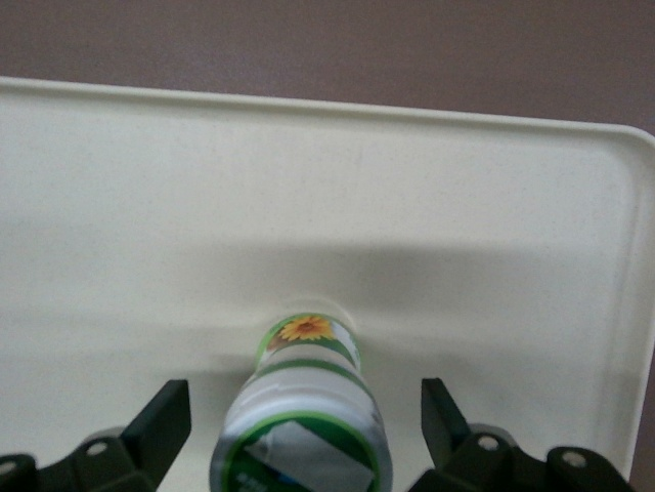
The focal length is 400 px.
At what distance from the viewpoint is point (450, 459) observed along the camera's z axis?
0.295 ft

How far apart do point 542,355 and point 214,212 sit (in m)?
0.178

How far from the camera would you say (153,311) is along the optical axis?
0.190 meters

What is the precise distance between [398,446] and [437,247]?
10.6 centimetres

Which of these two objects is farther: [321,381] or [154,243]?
[154,243]

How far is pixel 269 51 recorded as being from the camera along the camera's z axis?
0.177 m

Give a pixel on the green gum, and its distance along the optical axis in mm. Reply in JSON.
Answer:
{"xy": [305, 410], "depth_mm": 111}

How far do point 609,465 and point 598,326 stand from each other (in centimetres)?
13.3

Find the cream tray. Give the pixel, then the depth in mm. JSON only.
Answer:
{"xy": [155, 205], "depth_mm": 183}

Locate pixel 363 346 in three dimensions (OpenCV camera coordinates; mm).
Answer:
(16, 50, 196)

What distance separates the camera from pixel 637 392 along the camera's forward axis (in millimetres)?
196

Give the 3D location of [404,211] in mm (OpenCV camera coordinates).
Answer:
(34, -17, 188)

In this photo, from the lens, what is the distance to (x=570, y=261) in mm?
193

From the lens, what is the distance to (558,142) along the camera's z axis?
0.608ft

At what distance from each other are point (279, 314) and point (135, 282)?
0.070 m

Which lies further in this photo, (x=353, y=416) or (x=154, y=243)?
(x=154, y=243)

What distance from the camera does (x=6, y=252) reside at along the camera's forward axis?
7.22 inches

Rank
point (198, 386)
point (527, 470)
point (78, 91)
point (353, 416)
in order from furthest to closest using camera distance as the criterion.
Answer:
point (198, 386)
point (78, 91)
point (353, 416)
point (527, 470)

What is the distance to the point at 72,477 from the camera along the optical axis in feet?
0.288
